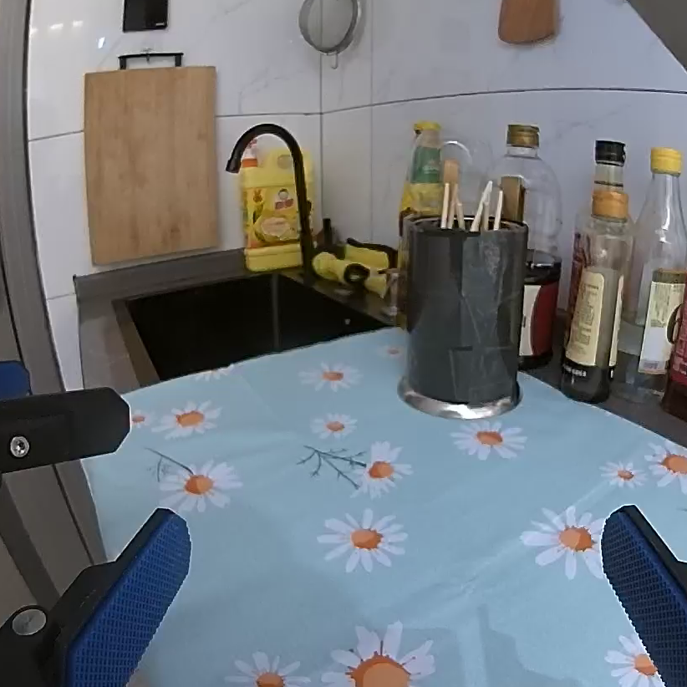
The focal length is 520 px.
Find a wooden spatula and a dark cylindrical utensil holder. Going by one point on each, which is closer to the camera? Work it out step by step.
Wooden spatula: at (526, 18), depth ~ 51.3 cm
Dark cylindrical utensil holder: at (466, 278), depth ~ 40.8 cm
Depths: 40.8 < 51.3
Closer: dark cylindrical utensil holder
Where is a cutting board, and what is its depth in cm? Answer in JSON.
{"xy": [150, 158], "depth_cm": 81.1}
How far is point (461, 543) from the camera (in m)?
0.303
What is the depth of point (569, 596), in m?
0.257
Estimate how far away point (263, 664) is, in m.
0.216
